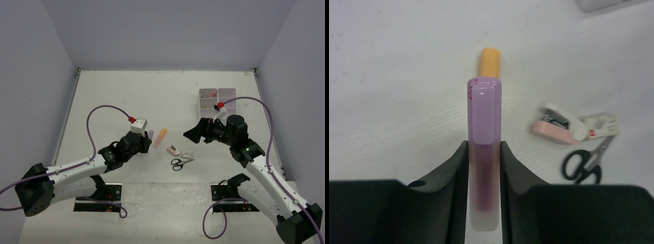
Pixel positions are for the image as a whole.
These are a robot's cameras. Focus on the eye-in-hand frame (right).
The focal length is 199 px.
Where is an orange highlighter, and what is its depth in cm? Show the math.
Position in the image: (490, 61)
Edge pixels: (479, 62), (500, 63)
Size in the image = √((500 − 479)² + (63 − 62)²) = 21 px
Actual size ≈ 2.6 cm
Depth = focal length × actual size / size in the image = 199 × 2.6 / 21 = 24.6 cm
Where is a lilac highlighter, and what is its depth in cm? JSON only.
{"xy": [484, 112], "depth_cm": 13.1}
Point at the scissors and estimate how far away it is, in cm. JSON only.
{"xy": [585, 164], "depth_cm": 26.8}
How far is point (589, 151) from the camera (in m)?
0.27
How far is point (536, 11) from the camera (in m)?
0.30
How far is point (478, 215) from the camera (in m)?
0.15
